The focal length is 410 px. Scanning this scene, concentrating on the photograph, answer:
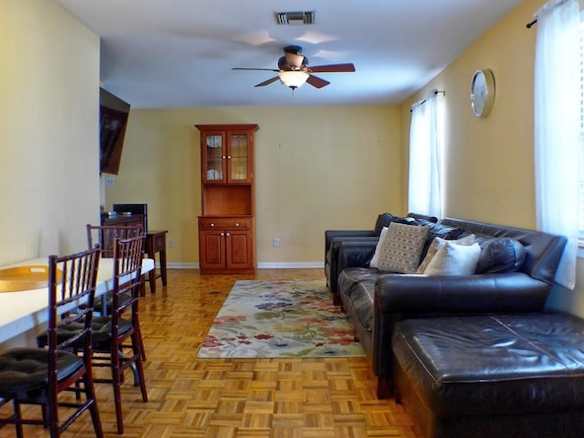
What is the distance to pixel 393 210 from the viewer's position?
6.11 m

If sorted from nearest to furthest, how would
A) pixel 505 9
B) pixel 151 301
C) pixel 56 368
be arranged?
pixel 56 368 < pixel 505 9 < pixel 151 301

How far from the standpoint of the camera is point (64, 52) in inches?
111

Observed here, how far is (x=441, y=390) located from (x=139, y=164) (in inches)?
223

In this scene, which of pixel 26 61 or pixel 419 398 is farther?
pixel 26 61

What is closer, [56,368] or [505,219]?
[56,368]

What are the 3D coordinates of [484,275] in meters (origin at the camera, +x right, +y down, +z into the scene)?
(1.00, 0.29, 2.14)

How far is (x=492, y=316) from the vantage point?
6.85 feet

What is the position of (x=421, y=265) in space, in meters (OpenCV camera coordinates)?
(0.91, 0.33, 2.90)

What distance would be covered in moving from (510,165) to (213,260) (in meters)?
3.93

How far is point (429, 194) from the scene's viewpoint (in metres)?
4.44

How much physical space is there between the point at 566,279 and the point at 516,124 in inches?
46.0

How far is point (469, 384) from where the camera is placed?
4.69 feet

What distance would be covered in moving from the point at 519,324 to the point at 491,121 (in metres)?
1.81

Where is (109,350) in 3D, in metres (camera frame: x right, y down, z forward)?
(-0.88, 0.64, 1.99)

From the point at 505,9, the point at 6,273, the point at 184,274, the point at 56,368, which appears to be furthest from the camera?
the point at 184,274

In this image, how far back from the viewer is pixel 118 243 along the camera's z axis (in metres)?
1.86

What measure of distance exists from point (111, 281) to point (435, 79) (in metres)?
3.93

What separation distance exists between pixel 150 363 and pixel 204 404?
2.26ft

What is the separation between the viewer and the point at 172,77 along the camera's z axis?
4.40m

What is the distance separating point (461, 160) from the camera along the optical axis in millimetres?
3759

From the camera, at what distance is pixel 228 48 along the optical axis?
3537mm

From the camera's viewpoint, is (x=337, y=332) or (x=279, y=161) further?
(x=279, y=161)
